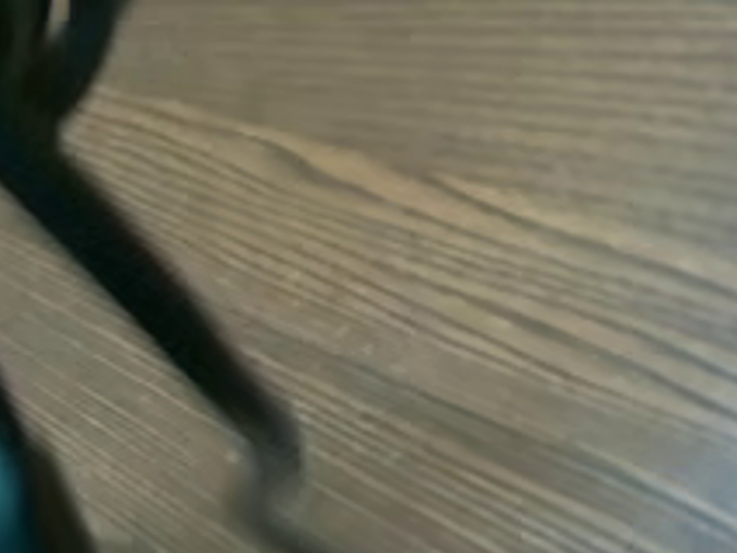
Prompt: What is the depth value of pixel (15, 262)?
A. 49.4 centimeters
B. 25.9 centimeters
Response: A

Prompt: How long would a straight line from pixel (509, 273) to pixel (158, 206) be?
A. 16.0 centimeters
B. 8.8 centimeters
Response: A

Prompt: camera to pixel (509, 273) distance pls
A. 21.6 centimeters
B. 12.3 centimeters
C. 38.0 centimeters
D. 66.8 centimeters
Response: C

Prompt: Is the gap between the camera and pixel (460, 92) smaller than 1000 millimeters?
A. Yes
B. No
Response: A

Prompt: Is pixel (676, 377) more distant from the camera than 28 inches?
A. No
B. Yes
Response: A

